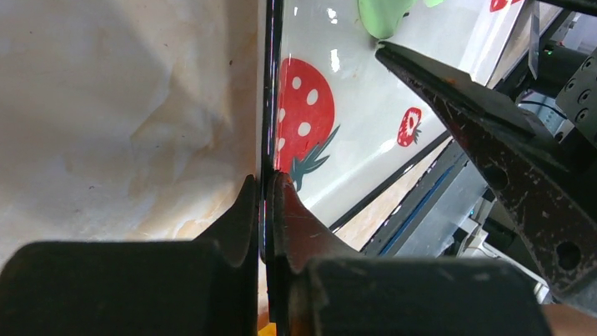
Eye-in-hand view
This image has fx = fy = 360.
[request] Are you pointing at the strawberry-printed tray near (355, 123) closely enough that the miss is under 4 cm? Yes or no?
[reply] no
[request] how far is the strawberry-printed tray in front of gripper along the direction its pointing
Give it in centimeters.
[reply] approximately 5.4 cm
